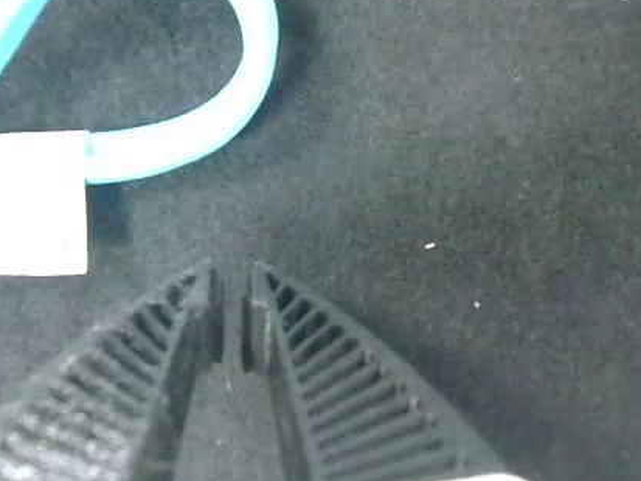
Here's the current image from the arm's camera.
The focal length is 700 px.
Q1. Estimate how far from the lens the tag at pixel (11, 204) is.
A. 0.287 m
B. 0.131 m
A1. B.

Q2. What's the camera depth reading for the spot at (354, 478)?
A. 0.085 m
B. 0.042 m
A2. A.

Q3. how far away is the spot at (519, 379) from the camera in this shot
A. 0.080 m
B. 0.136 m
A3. B.

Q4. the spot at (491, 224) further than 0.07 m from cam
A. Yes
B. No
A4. A.

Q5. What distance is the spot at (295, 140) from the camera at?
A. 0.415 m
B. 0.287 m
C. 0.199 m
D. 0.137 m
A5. D.

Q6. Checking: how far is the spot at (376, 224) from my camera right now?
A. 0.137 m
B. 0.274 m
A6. A.

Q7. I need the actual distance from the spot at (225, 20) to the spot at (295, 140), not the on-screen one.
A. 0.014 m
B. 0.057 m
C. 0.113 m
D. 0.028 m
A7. D.

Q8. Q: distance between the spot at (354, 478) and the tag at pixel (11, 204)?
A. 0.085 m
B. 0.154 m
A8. A.

